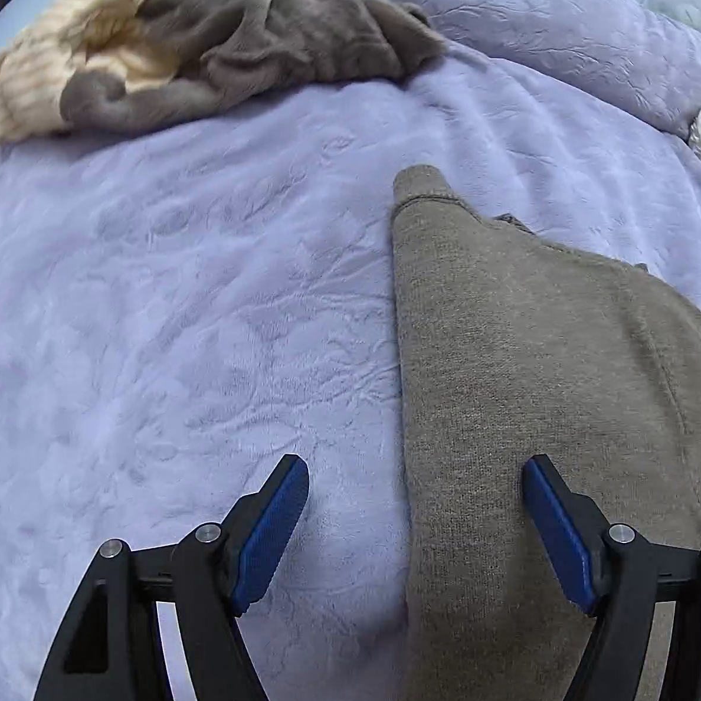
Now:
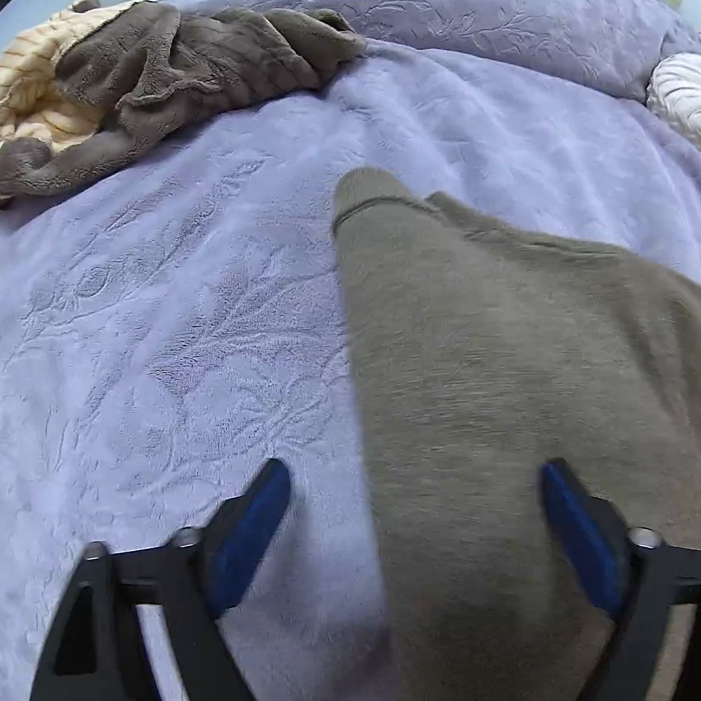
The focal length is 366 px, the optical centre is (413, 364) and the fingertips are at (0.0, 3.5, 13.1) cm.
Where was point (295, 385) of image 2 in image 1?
[382, 346]
